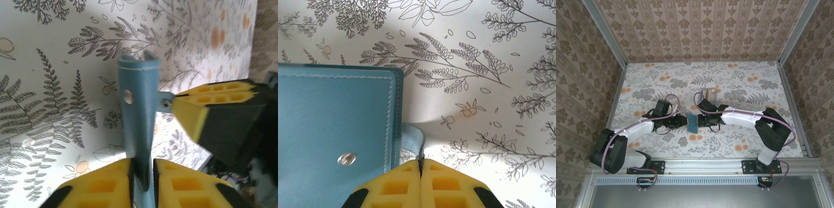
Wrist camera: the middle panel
**Question:** Jaw opening for the silver snap at 346,158? Measure in meters.
**Answer:** roughly 0.010 meters

**Question:** Depth reading at the teal-blue wallet at 330,130? Measure in meters.
**Answer:** roughly 0.095 meters

